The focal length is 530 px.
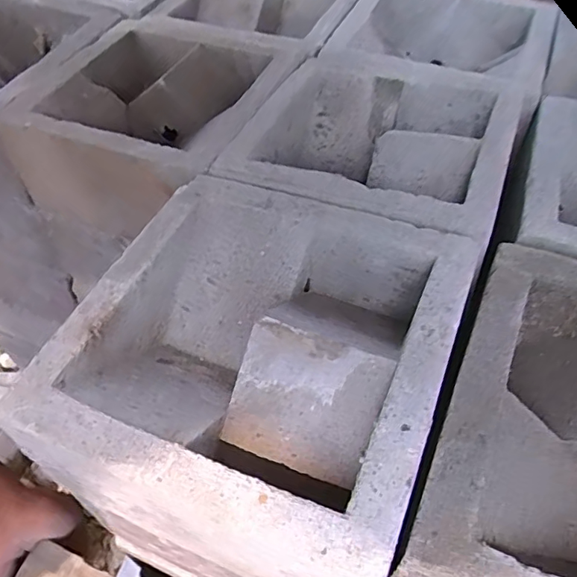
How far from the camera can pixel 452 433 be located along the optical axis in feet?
0.831

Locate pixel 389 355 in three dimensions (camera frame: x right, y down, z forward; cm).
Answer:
(5.1, 3.4, 26.9)

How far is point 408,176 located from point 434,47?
232mm

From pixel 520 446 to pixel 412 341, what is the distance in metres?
0.071

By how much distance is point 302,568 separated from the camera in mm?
219

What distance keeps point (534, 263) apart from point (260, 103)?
9.82 inches

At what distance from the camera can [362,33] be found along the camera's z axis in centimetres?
55.9

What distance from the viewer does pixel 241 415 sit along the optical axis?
0.934 ft

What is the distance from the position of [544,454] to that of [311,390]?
0.122m

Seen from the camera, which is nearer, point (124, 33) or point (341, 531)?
point (341, 531)

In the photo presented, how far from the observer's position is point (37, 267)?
0.591m

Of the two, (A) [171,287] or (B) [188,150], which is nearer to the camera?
(A) [171,287]

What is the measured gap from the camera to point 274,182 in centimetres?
36.1

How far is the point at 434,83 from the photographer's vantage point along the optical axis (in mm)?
475

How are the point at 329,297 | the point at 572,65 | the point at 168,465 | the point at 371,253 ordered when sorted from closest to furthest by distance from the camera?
the point at 168,465 < the point at 371,253 < the point at 329,297 < the point at 572,65

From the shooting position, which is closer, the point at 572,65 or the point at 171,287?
the point at 171,287

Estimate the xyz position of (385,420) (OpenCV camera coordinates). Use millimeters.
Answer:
(45, 60, 243)

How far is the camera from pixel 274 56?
495 mm

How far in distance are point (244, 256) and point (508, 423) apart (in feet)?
0.592

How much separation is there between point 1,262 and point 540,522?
0.602 m

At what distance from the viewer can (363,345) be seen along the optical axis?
0.275 metres

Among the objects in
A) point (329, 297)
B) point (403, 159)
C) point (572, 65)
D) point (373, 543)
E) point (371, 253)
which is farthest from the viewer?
point (572, 65)

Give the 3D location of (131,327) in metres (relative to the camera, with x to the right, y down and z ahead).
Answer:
(-0.094, 0.023, 0.318)
